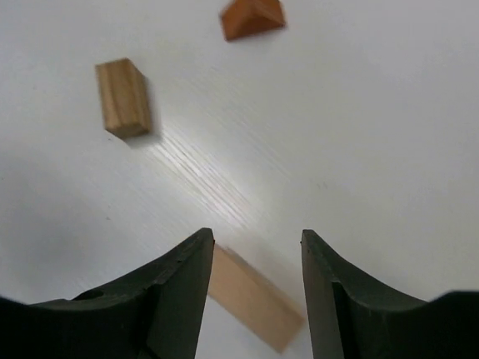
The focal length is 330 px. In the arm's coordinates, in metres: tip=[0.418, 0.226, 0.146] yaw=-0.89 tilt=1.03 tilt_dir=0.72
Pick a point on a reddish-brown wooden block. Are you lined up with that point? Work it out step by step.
Reddish-brown wooden block: at (251, 15)
Spot straight below the gripper: (272, 241)
Offset right in the picture ≈ -0.018 m
Offset up in the picture ≈ 0.192 m
Picture right, in the arm's axes = (cos(yaw), sin(yaw)) = (cos(-0.89), sin(-0.89)) = (0.629, -0.777)
Picture up, in the arm's axes = (-sin(yaw), cos(yaw)) = (0.777, 0.629)
Move = offset right * picture right + offset up * picture up = -0.018 * (0.629, -0.777) + 0.192 * (0.777, 0.629) = (0.138, 0.135) m
New position = tip + move = (0.418, 0.226) + (0.138, 0.135) = (0.556, 0.361) m
Length of the move = sqrt(0.138^2 + 0.135^2) = 0.193 m
Lined up (within 0.02 m)? 0.193 >= 0.02, so no
